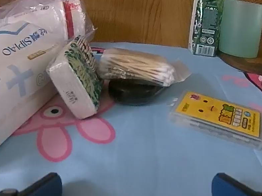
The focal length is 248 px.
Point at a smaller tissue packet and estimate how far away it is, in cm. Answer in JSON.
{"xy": [76, 76], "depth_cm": 19.1}
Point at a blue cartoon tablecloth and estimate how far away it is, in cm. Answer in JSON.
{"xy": [134, 156], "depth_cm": 18.1}
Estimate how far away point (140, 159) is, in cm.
18.0
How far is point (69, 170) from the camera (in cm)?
16.4
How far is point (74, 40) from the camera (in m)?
0.225
